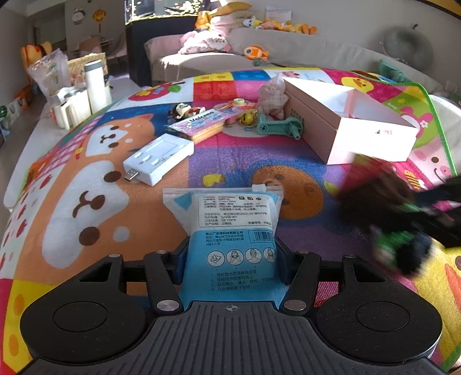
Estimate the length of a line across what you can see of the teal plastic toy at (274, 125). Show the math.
Physical span ~ 7.1 cm
Opposite edges: (256, 122), (303, 130)
Span in pixels = sqrt((303 - 256)**2 + (130 - 122)**2) = 48 px
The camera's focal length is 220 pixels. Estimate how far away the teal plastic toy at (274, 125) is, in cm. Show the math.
Depth = focal length * physical span / span in pixels = 220 * 7.1 / 48 = 32.5 cm
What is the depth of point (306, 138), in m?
0.303
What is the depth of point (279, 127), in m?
0.307
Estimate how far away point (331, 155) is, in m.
0.253
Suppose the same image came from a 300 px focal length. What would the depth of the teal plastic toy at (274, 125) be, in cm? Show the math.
Depth = focal length * physical span / span in pixels = 300 * 7.1 / 48 = 44.4 cm
